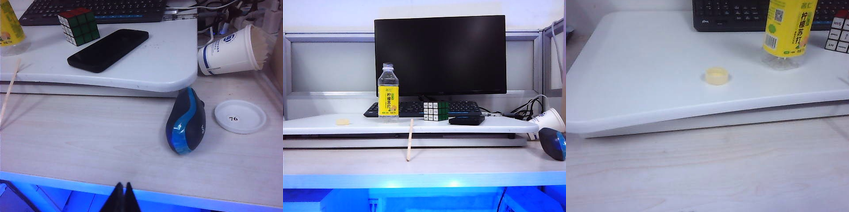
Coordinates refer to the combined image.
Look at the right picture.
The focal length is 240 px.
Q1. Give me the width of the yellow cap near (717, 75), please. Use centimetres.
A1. Approx. 3.3 cm

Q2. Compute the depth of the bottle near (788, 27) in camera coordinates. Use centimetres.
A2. Approx. 33.7 cm

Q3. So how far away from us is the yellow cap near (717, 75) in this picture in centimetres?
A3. Approx. 33.6 cm

